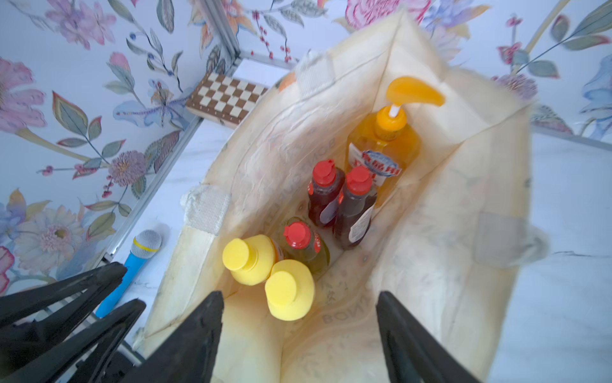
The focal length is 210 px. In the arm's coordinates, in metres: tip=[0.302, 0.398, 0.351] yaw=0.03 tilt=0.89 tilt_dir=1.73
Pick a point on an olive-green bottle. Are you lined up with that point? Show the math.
Olive-green bottle: at (305, 245)
Where the gripper would land if lowered straight down: (327, 290)
Gap right in the image ≈ -0.016 m
Gap up in the image ≈ 0.046 m
Image right, in the arm's axes = (cos(yaw), sin(yaw)) = (cos(0.03), sin(0.03)) = (1.000, 0.030)
Image up, in the arm's axes = (-sin(yaw), cos(yaw)) = (-0.030, 1.000)
Move = gap right · image right + gap up · image up = -0.016 · (1.000, 0.030) + 0.046 · (-0.030, 1.000) = (-0.017, 0.046) m
New position = tip + move = (0.302, 0.398) + (-0.017, 0.046) = (0.285, 0.444) m
Length of the move = √((-0.017)² + 0.046²) = 0.049 m
Lined up (within 0.02 m)? 0.049 ≥ 0.02, so no
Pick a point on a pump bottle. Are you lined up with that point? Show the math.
Pump bottle: at (380, 145)
Where the gripper would land if lowered straight down: (327, 290)
Gap right in the image ≈ 0.083 m
Gap up in the image ≈ 0.161 m
Image right, in the arm's axes = (cos(yaw), sin(yaw)) = (cos(0.03), sin(0.03)) = (1.000, 0.030)
Image up, in the arm's axes = (-sin(yaw), cos(yaw)) = (-0.030, 1.000)
Move = gap right · image right + gap up · image up = 0.083 · (1.000, 0.030) + 0.161 · (-0.030, 1.000) = (0.078, 0.163) m
New position = tip + move = (0.302, 0.398) + (0.078, 0.163) = (0.380, 0.561) m
Length of the move = √(0.078² + 0.163²) = 0.181 m
Lined up (within 0.02 m)? 0.181 ≥ 0.02, so no
